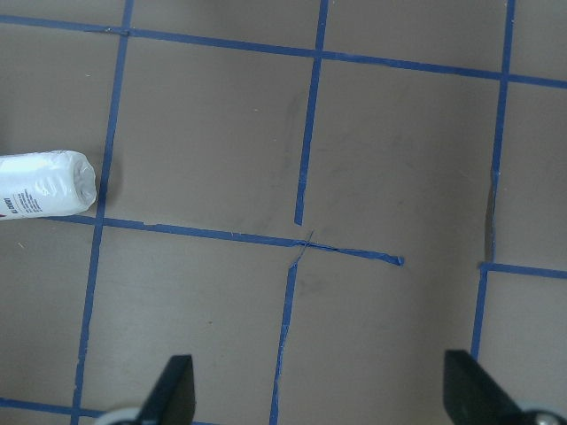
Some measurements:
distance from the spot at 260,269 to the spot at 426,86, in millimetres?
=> The estimated distance from the spot at 426,86 to the spot at 260,269 is 307 millimetres.
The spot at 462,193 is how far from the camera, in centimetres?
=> In this image, the depth of the spot at 462,193 is roughly 51.0 centimetres.
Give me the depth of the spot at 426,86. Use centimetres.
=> Relative to the camera, the spot at 426,86 sits at a depth of 51.1 centimetres.
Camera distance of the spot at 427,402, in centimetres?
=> The camera is separated from the spot at 427,402 by 51.0 centimetres.
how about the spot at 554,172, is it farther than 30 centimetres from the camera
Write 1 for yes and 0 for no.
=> 1
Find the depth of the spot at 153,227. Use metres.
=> From the lens, the spot at 153,227 is about 0.508 metres away.
